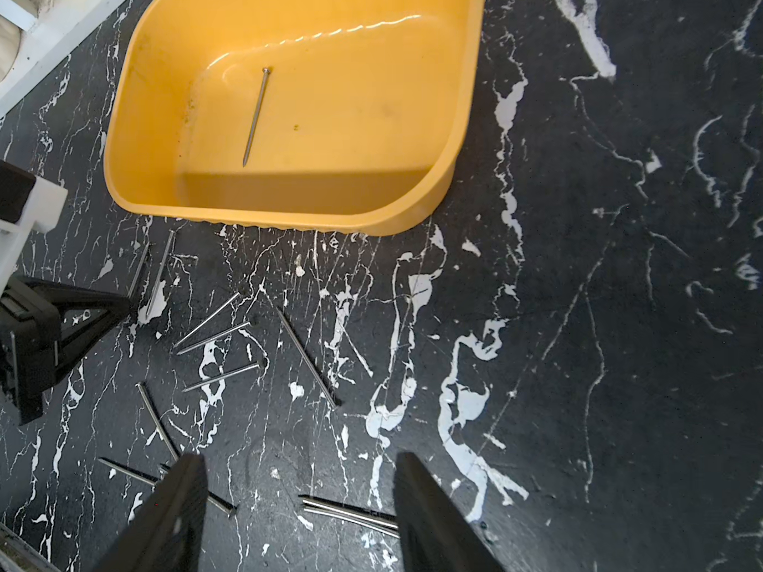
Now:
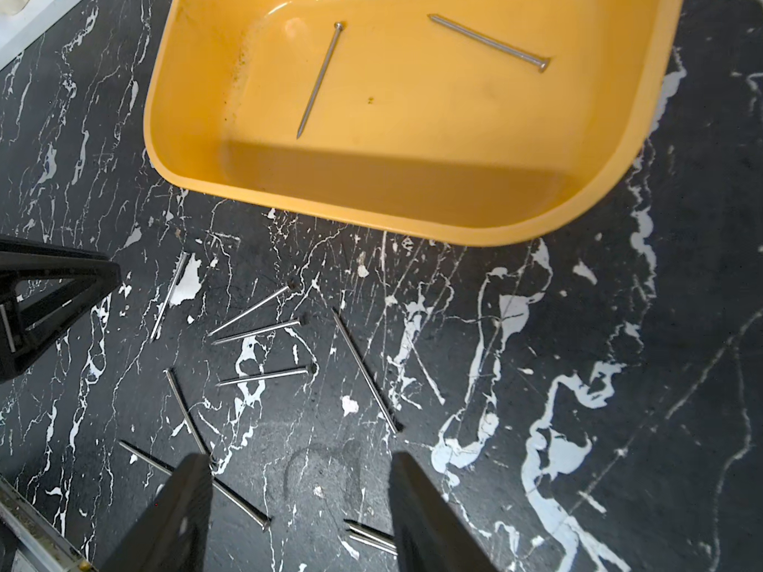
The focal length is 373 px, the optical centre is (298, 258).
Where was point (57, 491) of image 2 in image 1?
[42, 518]
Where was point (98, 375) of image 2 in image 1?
[78, 399]
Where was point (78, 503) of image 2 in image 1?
[63, 525]
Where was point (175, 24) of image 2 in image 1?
[128, 80]
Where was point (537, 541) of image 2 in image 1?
[455, 483]
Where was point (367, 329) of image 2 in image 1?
[306, 321]
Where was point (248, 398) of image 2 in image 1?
[211, 398]
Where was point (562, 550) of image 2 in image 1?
[475, 488]
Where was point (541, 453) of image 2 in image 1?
[451, 405]
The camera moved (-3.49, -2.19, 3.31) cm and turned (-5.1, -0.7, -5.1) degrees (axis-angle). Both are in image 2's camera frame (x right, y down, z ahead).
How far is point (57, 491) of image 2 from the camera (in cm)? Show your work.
In image 1: (42, 518)
Lens distortion: small, but non-square pixels can throw off triangulation
Depth by eye: about 32.4 cm
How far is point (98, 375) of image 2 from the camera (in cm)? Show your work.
In image 1: (78, 399)
Lens distortion: small, but non-square pixels can throw off triangulation
Depth by eye: about 32.1 cm
